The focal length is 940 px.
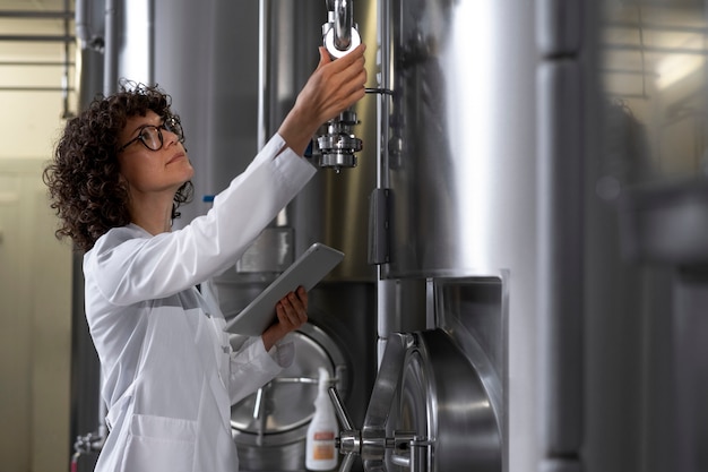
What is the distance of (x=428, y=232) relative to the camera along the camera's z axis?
119 cm

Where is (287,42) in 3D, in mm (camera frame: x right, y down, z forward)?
(-140, -410, 2000)

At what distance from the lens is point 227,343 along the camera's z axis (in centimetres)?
154

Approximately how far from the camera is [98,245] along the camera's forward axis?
137cm

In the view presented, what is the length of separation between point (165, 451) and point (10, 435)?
2042 mm

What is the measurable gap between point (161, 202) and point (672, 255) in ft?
3.16

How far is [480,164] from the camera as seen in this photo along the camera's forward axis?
3.49ft

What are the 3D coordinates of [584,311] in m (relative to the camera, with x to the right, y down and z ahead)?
(0.21, 0.07, 0.88)

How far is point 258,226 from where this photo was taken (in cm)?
121

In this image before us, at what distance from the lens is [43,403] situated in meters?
3.15

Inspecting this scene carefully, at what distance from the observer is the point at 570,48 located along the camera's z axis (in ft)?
2.89

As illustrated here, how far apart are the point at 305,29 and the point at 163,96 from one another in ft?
1.72

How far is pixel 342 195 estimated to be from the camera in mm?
2014

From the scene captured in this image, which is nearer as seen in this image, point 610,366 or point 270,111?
point 610,366

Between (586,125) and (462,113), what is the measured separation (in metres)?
0.26

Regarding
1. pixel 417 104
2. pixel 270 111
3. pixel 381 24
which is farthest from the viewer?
pixel 270 111

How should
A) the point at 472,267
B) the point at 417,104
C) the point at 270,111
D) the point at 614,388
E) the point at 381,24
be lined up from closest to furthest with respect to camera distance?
the point at 614,388
the point at 472,267
the point at 417,104
the point at 381,24
the point at 270,111

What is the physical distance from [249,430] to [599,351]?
4.28ft

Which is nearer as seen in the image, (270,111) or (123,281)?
(123,281)

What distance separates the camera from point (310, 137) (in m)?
1.23

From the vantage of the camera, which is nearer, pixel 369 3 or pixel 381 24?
pixel 381 24

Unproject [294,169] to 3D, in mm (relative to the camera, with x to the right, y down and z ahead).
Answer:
(-77, -87, 1222)

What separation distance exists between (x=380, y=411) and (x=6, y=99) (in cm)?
244
